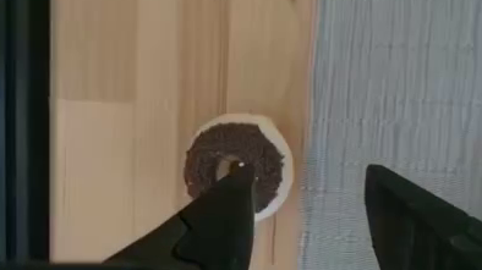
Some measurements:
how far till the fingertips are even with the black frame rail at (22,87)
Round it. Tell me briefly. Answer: Approximately 9 centimeters.
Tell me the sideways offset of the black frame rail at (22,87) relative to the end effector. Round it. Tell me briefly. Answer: Just about 14 centimeters to the left.
